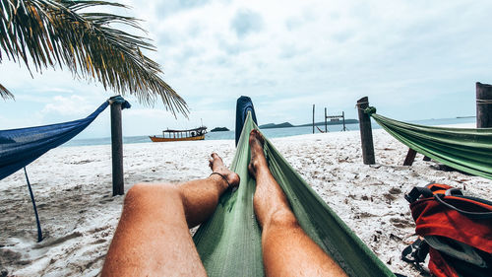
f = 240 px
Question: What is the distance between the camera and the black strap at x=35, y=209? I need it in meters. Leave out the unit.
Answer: 2.15

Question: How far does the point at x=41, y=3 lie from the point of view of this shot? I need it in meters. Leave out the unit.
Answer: 2.54

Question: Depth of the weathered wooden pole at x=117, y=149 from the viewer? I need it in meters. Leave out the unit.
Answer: 3.12

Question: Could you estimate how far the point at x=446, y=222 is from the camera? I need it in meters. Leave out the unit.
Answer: 1.50

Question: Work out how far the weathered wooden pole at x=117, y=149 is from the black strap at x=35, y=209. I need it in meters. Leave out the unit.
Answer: 1.11

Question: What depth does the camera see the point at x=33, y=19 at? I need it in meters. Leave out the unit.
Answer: 2.48

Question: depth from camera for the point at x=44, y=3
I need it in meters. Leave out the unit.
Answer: 2.55

